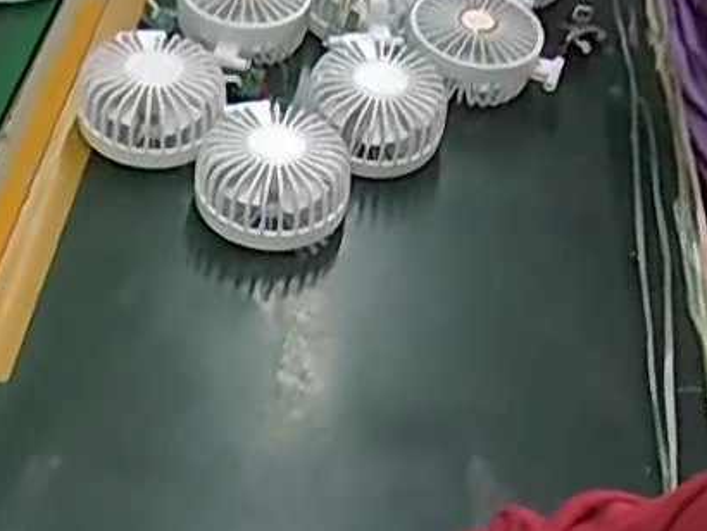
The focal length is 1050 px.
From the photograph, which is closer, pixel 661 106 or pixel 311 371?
pixel 311 371

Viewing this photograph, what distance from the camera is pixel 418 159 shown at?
63.5 centimetres

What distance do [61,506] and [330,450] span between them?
13.3 centimetres

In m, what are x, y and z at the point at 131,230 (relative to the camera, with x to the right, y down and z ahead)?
(-0.123, -0.020, 0.581)

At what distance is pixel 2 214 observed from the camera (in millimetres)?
577

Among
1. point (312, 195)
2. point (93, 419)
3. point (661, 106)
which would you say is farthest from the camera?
point (661, 106)

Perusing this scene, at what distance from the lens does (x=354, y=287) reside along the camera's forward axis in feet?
1.889

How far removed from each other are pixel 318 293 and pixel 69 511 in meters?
0.175

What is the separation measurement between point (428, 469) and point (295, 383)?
0.082 m

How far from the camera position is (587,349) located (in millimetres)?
550

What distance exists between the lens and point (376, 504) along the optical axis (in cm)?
51.8

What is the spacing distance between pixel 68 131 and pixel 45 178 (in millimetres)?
40

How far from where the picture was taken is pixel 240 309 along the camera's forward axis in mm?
576

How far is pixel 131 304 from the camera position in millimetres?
560

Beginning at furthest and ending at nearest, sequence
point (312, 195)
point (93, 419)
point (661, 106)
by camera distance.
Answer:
point (661, 106) → point (312, 195) → point (93, 419)

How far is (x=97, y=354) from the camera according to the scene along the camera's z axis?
0.540 m

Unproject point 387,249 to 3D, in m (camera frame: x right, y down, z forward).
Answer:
(0.019, -0.009, 0.597)

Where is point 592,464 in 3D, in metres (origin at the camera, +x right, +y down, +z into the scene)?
(0.119, 0.099, 0.529)

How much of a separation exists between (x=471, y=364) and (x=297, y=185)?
0.442 feet

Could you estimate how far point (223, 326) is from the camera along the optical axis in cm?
56.7

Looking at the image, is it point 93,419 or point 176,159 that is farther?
point 176,159

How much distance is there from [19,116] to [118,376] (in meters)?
0.193
